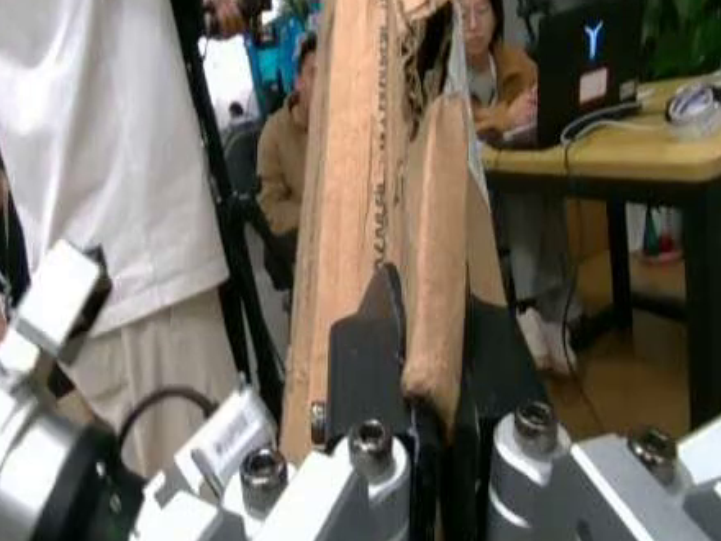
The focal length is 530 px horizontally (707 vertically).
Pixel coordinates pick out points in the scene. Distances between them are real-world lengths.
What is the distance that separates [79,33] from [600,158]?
3.427ft

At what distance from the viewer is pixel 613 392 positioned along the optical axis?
6.158ft

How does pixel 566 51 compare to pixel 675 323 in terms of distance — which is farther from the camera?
pixel 675 323

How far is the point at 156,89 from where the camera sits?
0.819 metres

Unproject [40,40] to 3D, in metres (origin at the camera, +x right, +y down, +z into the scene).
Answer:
(-0.467, -0.251, 0.771)

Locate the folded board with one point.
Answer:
[380,145]

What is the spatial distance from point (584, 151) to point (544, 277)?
0.628 m

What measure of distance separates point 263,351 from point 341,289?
83.5 centimetres

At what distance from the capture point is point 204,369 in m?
0.848

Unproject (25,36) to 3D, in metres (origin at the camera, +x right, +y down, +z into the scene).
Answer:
(-0.488, -0.255, 0.770)

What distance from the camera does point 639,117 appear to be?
1448 millimetres

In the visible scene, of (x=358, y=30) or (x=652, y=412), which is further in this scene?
(x=652, y=412)

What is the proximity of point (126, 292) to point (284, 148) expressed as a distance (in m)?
1.565

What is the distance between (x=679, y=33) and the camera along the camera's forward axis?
220.2 cm

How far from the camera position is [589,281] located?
8.575ft

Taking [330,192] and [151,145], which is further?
[151,145]

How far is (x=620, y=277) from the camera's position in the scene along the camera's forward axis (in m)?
2.181

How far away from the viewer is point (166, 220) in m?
0.820
